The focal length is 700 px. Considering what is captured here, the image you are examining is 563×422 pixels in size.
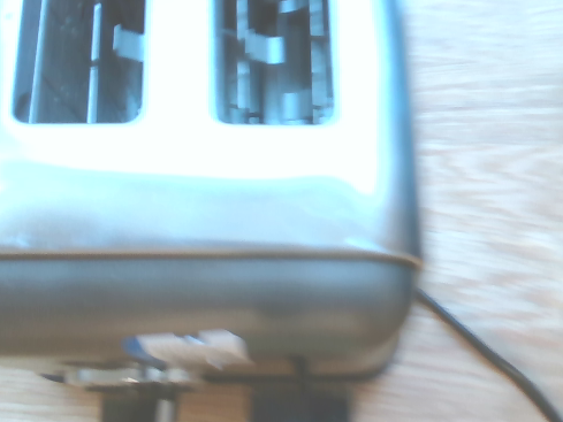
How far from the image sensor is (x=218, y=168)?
195 millimetres

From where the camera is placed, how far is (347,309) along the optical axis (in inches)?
7.60

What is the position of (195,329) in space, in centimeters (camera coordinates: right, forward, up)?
(-2.4, 19.3, -3.2)

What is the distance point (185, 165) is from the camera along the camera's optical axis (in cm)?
19.5

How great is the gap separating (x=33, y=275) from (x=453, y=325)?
0.23m

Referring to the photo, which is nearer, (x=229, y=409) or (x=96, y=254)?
(x=96, y=254)

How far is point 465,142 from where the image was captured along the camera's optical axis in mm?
382

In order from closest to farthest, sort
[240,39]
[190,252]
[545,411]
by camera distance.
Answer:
[190,252] → [240,39] → [545,411]

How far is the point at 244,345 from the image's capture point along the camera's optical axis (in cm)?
19.7

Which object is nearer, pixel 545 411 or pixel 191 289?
pixel 191 289

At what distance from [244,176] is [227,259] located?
23mm

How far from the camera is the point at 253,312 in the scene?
0.19 meters

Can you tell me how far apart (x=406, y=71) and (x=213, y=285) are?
0.293ft

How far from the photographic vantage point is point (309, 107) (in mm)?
286

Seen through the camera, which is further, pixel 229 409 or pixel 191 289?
pixel 229 409

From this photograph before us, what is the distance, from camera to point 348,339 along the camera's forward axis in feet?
0.64

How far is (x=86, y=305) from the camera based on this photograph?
0.633ft

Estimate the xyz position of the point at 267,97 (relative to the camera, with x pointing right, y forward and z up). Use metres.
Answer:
(-0.006, 0.289, 0.047)

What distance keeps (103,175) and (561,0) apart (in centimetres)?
31.8

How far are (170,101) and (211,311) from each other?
61 millimetres

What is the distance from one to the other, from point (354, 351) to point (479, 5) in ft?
0.90

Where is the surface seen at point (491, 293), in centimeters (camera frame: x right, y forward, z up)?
(10.9, 36.2, -4.3)

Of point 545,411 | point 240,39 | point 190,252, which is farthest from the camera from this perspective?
point 545,411
